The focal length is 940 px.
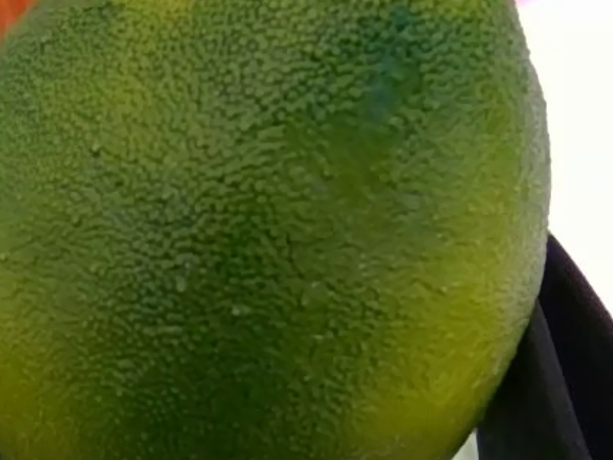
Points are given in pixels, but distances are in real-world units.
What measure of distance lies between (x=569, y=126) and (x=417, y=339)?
26.0cm

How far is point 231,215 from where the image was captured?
0.257ft

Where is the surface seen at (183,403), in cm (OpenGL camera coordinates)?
(-1.1, -1.5, -8.1)

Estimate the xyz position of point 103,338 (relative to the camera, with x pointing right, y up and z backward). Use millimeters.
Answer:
(-18, -10, -80)

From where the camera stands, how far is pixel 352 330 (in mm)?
82

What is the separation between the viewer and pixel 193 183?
78 millimetres

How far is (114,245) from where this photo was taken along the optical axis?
0.261ft

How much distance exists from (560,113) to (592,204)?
0.103 ft

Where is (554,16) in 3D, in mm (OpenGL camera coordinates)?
(78, 70, -331)

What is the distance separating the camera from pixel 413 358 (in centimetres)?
8.5

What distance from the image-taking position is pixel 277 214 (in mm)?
79

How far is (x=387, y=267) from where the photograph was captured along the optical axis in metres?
0.08

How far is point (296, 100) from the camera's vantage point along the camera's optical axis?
0.08 m

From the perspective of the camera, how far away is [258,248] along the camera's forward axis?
0.08m
